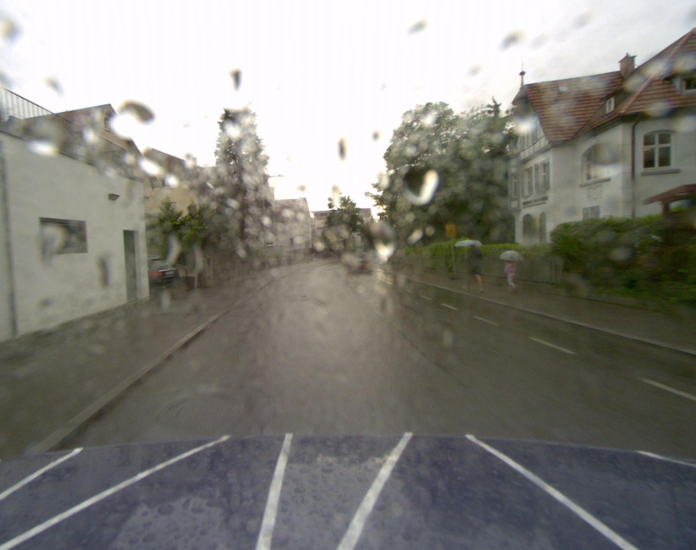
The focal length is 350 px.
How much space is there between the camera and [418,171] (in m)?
32.8

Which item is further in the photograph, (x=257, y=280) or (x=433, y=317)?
(x=257, y=280)

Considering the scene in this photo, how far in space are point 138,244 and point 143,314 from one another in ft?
8.02

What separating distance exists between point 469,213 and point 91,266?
33.9m

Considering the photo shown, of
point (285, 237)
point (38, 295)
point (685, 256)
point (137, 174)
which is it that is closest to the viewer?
point (38, 295)

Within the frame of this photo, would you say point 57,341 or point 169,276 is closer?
point 57,341

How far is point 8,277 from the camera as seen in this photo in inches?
198

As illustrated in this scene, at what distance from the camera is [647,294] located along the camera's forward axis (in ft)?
32.3

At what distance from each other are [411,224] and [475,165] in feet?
27.1

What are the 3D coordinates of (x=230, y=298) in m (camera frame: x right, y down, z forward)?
(-4.31, 0.86, 12.11)

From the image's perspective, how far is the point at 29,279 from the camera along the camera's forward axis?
18.2ft

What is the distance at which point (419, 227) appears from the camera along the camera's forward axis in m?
38.0

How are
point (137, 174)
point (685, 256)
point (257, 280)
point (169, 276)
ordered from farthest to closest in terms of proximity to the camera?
1. point (137, 174)
2. point (257, 280)
3. point (169, 276)
4. point (685, 256)

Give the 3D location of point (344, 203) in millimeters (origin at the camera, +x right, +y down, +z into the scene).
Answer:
(-1497, -15911, 78299)

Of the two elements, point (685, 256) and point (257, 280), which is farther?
point (257, 280)

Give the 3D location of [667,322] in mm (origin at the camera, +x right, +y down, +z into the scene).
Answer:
(6183, 912, 8256)

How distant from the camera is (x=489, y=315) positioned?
51.6 ft

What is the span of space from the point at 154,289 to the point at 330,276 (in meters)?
13.9

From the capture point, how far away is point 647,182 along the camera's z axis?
64.7 feet

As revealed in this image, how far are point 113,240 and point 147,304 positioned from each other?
8.75ft

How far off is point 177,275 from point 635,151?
73.2 ft

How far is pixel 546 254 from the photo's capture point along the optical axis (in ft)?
39.3

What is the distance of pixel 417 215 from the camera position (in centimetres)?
3377
